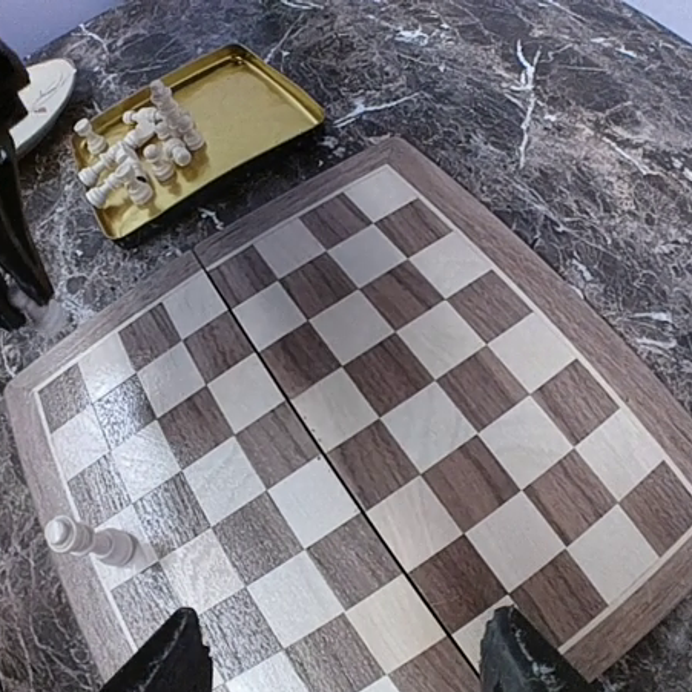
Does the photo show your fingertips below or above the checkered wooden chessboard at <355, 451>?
below
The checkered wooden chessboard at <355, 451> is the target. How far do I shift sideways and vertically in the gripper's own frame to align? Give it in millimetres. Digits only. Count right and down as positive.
4, 40
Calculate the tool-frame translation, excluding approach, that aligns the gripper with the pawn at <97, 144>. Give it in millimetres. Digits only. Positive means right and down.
-208, -93
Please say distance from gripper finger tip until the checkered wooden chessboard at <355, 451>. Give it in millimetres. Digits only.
129
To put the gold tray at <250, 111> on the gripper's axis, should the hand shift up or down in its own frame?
up
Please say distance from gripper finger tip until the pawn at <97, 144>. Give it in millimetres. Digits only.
428
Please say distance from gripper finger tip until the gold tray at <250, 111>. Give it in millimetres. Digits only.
382
